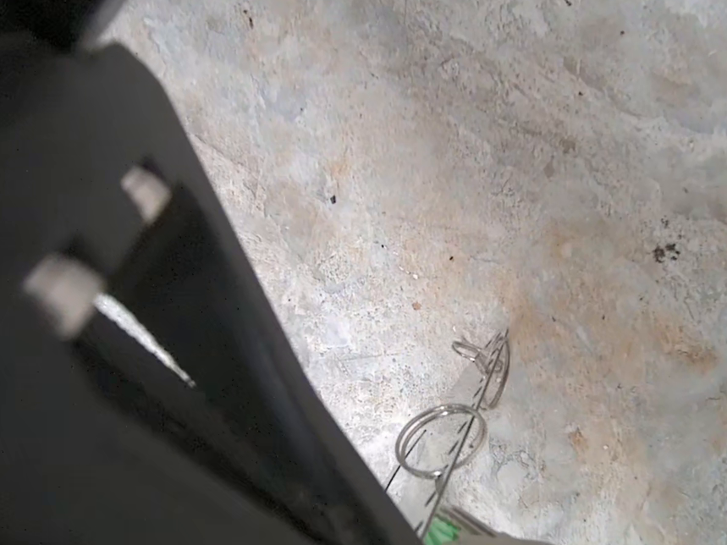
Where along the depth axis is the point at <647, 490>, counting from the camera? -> About 22.5 cm
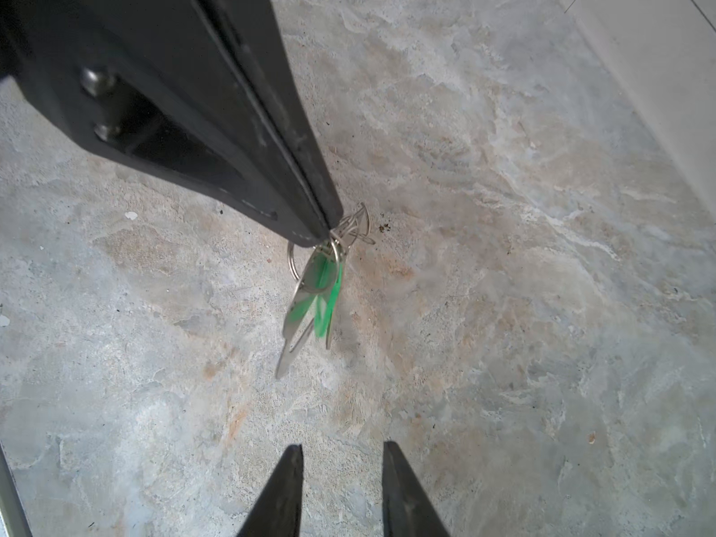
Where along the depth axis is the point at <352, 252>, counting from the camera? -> About 27.7 cm
